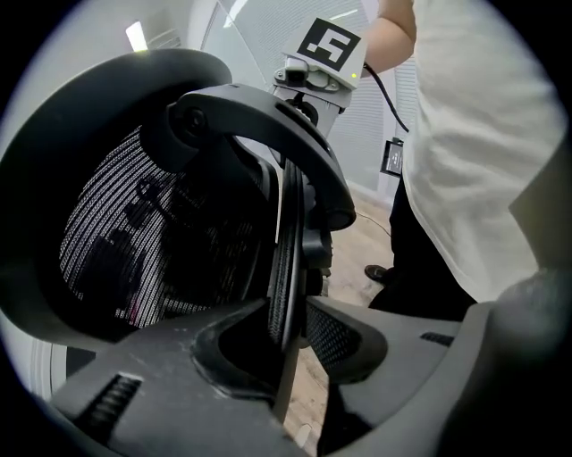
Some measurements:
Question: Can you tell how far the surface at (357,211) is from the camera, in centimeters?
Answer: 121.9 centimeters

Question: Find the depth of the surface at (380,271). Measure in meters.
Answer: 0.844 meters

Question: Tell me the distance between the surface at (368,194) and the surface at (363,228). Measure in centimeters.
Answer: 37.4 centimeters

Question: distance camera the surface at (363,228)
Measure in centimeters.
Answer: 112.6 centimeters

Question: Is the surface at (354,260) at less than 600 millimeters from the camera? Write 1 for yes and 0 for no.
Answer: 0

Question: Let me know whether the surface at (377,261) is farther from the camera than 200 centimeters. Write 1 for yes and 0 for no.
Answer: 0

